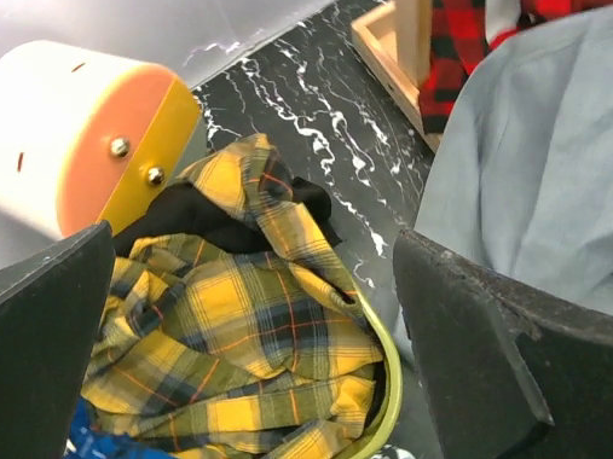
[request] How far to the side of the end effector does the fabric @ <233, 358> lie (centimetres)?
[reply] left: 2.1
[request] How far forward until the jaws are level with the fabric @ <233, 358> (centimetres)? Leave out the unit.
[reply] 8.8
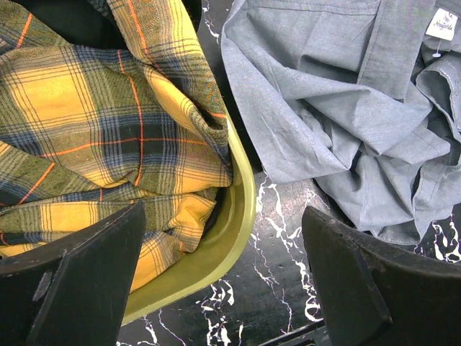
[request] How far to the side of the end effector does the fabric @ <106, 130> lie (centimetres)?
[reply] left: 11.0
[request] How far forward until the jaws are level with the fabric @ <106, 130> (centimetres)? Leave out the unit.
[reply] 11.9
